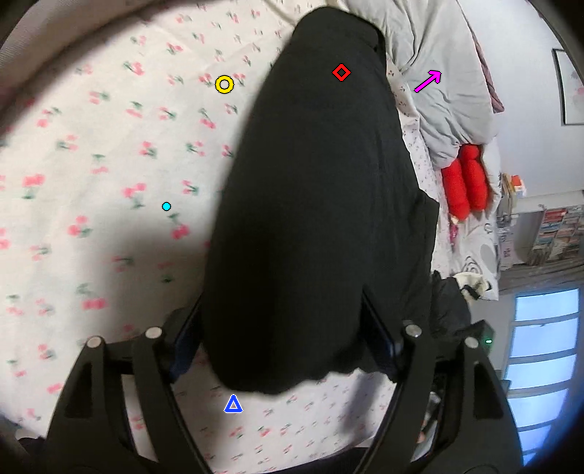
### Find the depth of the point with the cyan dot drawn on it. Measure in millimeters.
126

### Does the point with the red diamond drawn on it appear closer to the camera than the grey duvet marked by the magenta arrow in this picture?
yes

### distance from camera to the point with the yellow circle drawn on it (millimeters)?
156

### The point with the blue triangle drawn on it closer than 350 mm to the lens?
yes

